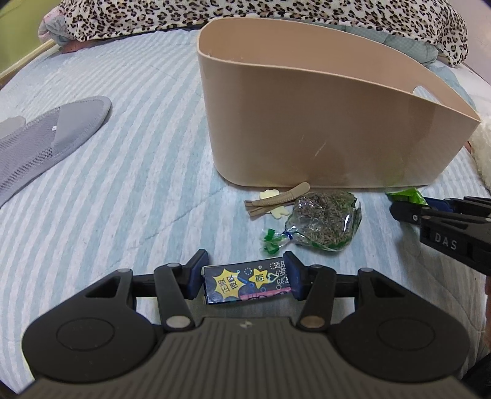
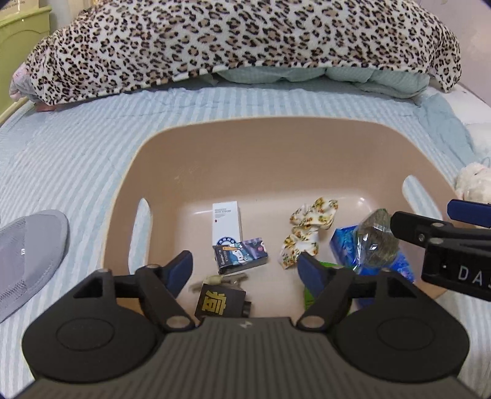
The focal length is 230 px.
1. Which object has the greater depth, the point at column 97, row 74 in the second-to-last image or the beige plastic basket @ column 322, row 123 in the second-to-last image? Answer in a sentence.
The point at column 97, row 74 in the second-to-last image is the farther one.
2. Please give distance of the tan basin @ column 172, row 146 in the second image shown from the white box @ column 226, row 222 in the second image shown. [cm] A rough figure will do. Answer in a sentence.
It comes to 10 cm.
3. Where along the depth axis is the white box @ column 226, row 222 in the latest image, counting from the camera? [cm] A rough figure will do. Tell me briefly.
Estimated at 26 cm.
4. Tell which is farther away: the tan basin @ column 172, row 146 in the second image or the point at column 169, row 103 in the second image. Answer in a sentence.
I'd go with the point at column 169, row 103 in the second image.
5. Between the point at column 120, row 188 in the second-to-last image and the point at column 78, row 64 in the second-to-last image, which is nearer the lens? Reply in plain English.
Should be the point at column 120, row 188 in the second-to-last image.
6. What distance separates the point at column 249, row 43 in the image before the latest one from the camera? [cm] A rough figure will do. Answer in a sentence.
It's about 25 cm away.
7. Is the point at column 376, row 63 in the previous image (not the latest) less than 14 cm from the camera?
no
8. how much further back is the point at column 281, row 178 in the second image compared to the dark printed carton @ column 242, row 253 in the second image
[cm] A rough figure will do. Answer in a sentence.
The gap is 5 cm.
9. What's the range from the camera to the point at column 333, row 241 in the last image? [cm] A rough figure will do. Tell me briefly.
24 cm.
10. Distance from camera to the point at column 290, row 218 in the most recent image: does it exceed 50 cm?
no
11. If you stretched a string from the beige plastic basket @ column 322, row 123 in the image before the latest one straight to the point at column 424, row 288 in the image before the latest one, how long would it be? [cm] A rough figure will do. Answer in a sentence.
It's about 17 cm.
